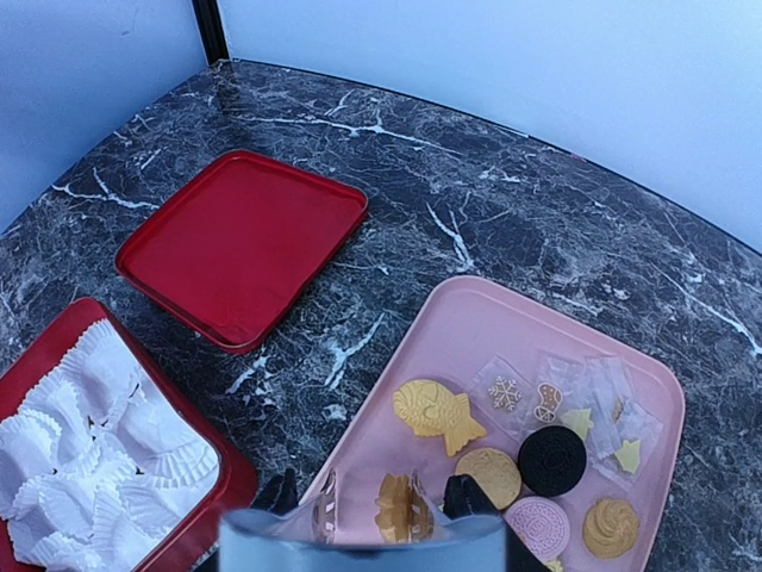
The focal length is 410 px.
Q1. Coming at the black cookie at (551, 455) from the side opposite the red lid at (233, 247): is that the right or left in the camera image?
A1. right

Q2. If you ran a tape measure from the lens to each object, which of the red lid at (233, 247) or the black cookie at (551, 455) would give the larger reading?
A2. the red lid

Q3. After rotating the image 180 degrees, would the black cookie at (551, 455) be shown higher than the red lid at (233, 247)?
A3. yes

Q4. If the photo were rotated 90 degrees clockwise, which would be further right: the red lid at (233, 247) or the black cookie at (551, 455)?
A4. the red lid

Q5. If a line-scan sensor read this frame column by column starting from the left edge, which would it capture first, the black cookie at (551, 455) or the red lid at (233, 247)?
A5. the red lid

